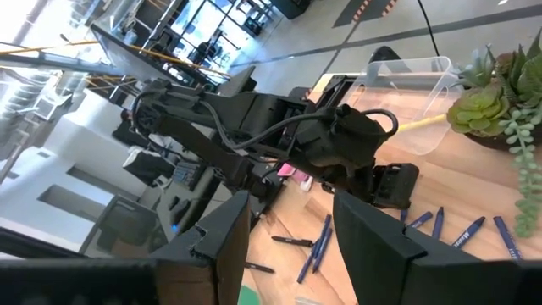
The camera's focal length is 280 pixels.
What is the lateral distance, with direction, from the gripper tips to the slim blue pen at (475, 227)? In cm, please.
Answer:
Should be 24.1 cm right.
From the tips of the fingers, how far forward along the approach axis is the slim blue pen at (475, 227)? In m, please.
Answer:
That'd be 0.182 m.
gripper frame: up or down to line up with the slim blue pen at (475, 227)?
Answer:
It's down.
